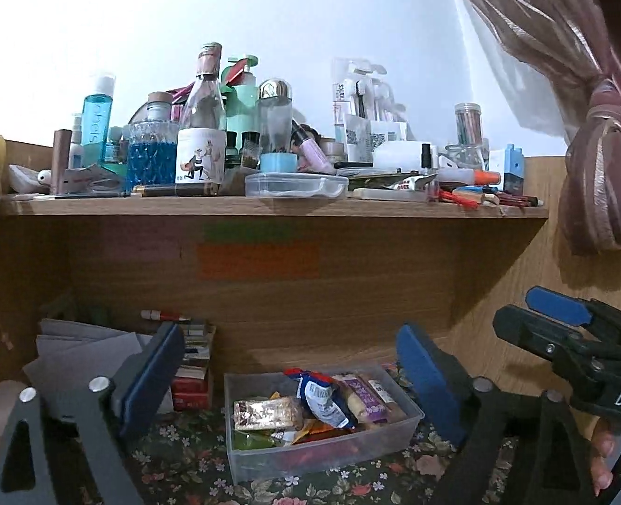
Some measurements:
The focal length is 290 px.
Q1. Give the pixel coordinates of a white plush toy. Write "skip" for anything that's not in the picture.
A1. skip

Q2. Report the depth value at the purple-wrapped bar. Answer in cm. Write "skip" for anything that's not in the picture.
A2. 34.2cm

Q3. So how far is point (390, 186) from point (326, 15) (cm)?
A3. 40.8cm

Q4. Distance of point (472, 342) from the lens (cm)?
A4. 51.2cm

